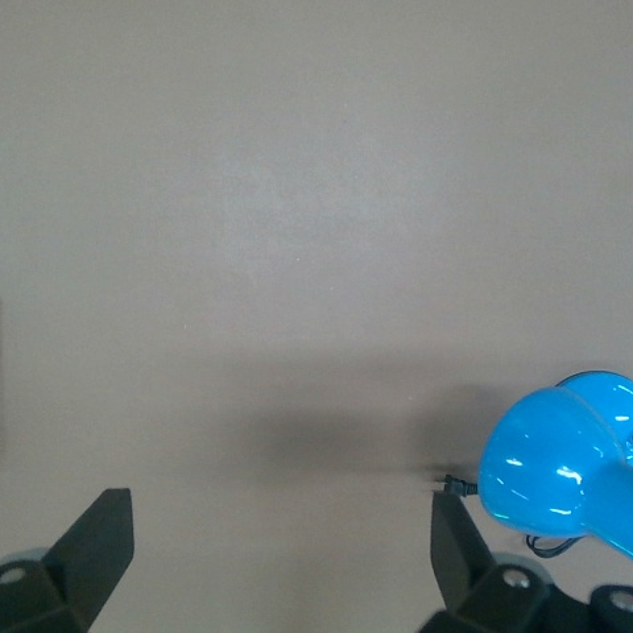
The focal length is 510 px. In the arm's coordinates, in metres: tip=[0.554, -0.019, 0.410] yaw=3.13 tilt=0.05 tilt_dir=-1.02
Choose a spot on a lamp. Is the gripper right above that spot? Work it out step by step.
Lamp: pixel (562, 475)
Where the gripper would land: (318, 344)
Gap right in the picture ≈ 0.172 m
Gap up in the picture ≈ -0.063 m
Picture right, in the arm's axes = (cos(yaw), sin(yaw)) = (cos(3.13), sin(3.13)) = (-1.000, 0.012)
Picture up, in the arm's axes = (-sin(yaw), cos(yaw)) = (-0.012, -1.000)
Move = gap right × picture right + gap up × picture up = 0.172 × (-1.000, 0.012) + (-0.063) × (-0.012, -1.000) = (-0.171, 0.065) m
Goal = tip + move = (0.554, -0.019) + (-0.171, 0.065) = (0.383, 0.046) m
Length of the move = √((-0.171)² + 0.065²) = 0.183 m
Lined up (within 0.02 m)? 0.183 ≥ 0.02, so no
